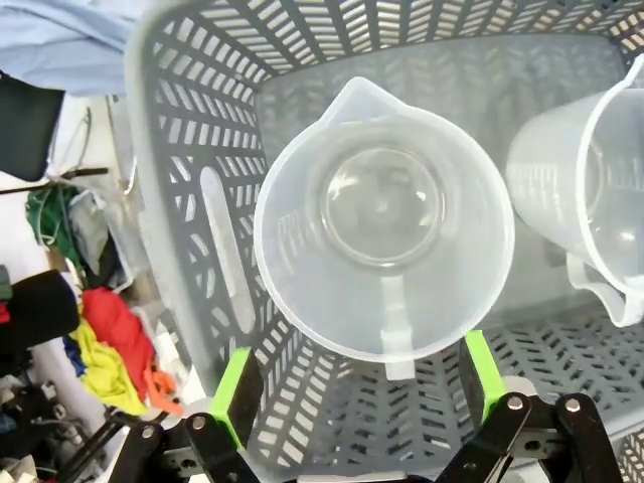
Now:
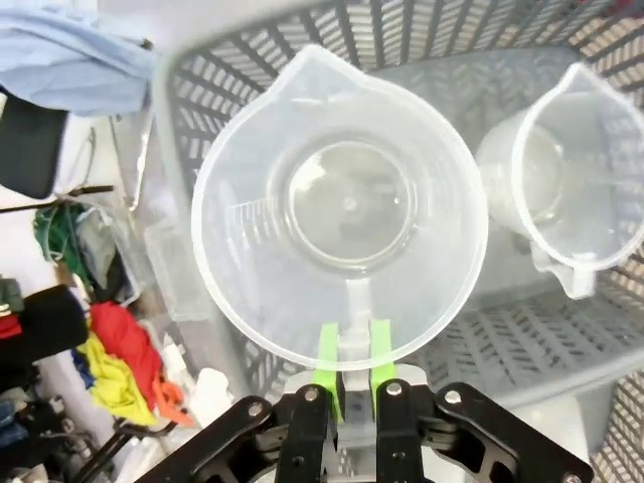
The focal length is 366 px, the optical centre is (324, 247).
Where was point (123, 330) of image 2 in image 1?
[115, 317]
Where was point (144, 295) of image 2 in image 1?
[137, 281]
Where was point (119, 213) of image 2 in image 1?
[113, 197]
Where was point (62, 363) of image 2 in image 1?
[55, 349]
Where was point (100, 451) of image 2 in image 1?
[91, 438]
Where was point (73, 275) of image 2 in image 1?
[66, 259]
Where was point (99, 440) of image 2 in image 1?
[90, 427]
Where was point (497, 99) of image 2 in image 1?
[532, 88]
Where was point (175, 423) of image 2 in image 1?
[167, 413]
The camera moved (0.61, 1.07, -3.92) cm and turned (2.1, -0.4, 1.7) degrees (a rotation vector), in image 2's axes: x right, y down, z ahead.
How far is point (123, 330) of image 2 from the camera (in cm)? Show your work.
In image 1: (115, 317)
Lens distortion: too large to triangulate
Estimated depth ≈ 117.3 cm
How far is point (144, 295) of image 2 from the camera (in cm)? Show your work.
In image 1: (137, 281)
Lens distortion: too large to triangulate
Estimated depth ≈ 128.6 cm
